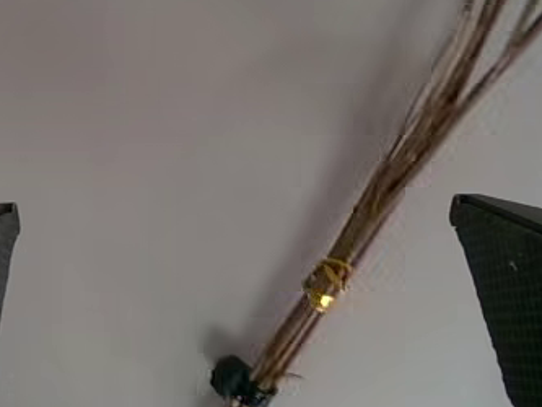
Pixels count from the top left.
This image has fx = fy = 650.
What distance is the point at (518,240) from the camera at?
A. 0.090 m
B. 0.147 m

A.

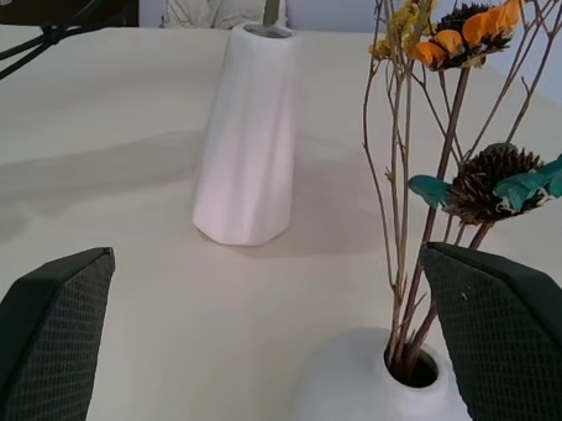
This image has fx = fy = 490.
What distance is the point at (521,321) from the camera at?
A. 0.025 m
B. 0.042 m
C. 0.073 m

C.

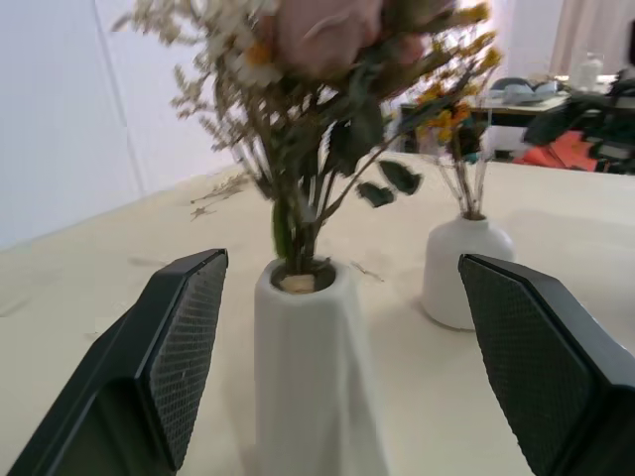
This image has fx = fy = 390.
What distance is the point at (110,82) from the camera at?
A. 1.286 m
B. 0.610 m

B.

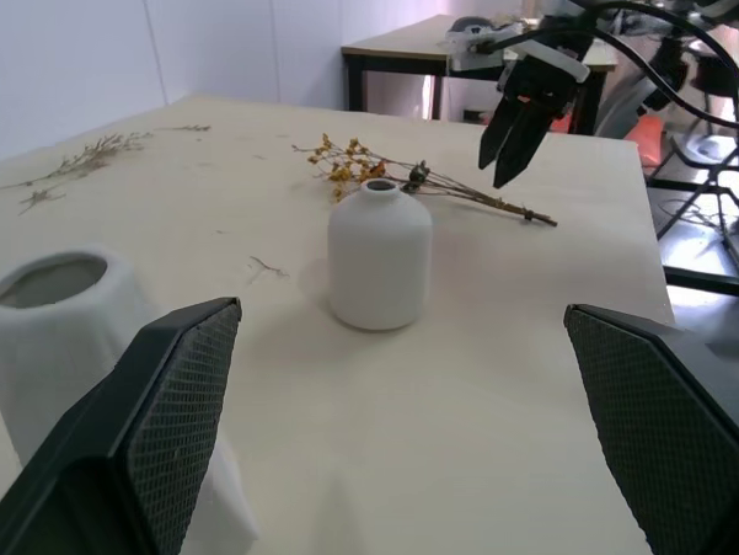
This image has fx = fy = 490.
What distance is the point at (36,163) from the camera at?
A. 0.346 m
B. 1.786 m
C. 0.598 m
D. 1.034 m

C.

